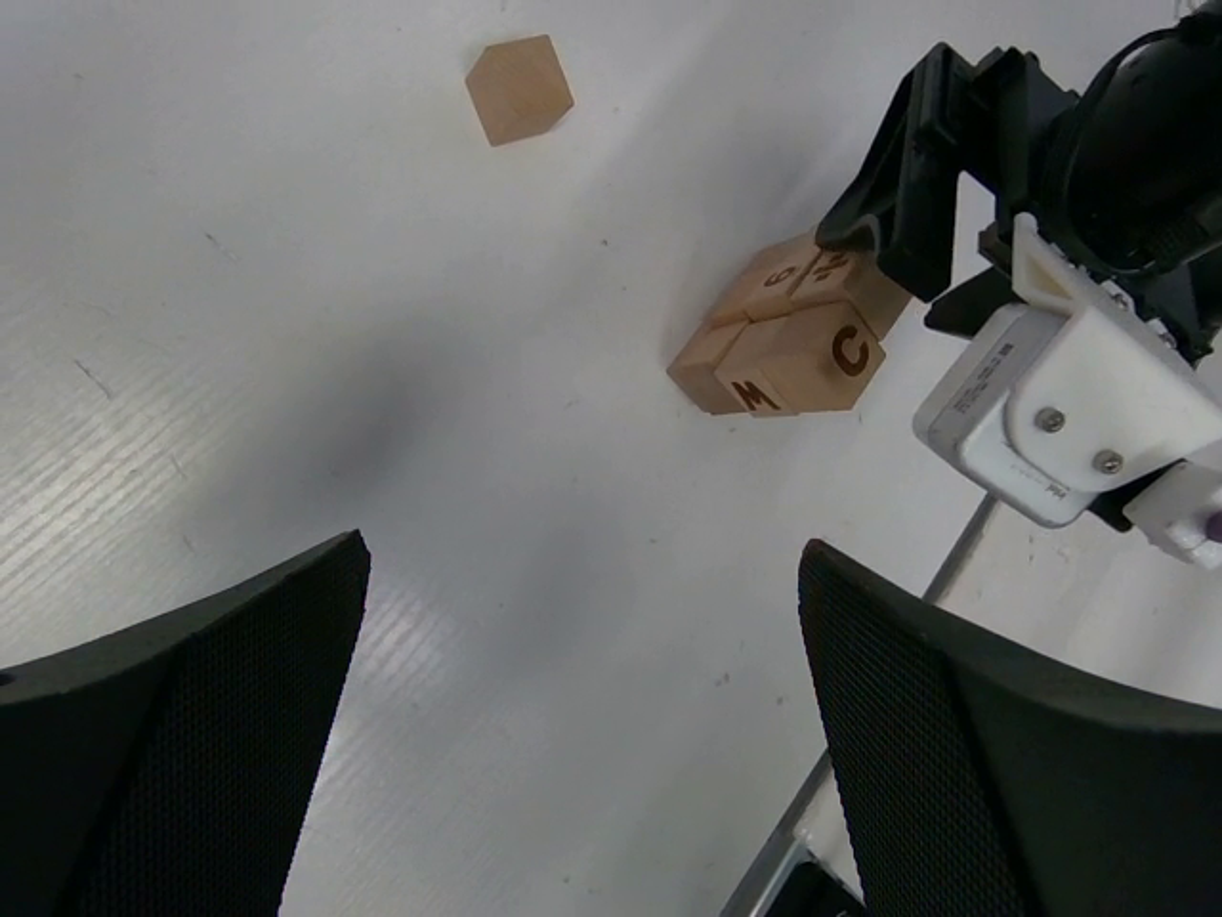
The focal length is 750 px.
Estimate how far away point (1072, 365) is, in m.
0.17
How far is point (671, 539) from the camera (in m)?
0.37
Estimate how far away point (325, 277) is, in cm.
29.3
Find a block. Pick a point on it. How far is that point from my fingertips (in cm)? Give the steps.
Where the fingertips would meet: at (578, 552), depth ≈ 14.9 cm
Block: at (516, 81), depth ≈ 29.7 cm
Forward = object depth − fingertip depth = 29.7 − 14.9 = 14.8 cm
Right of the fingertips ≈ -3.1 cm
Down from the fingertips ≈ -17.1 cm
Distance = √(forward² + right² + down²) = √(14.8² + (-3.1)² + (-17.1)²) = 22.8 cm
